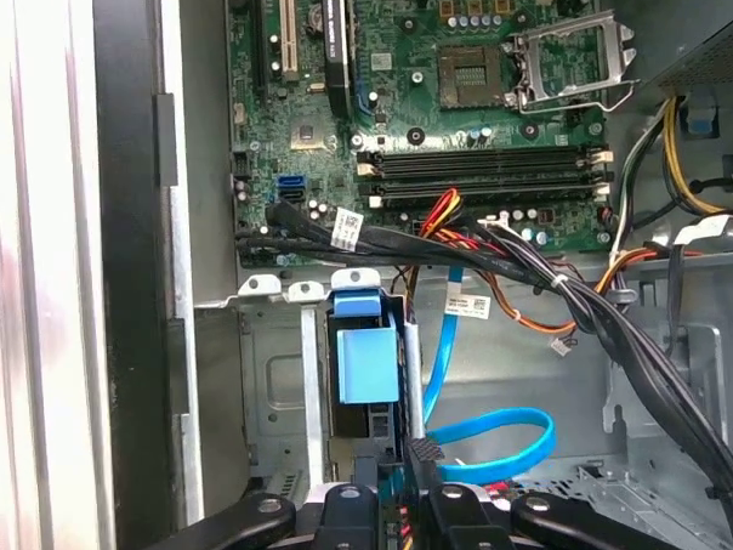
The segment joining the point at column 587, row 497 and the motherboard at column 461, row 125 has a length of 0.244 m.
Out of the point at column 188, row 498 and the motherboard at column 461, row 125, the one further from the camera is the motherboard at column 461, row 125.
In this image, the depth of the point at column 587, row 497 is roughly 0.289 m.
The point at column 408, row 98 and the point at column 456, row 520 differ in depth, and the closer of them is the point at column 456, row 520.
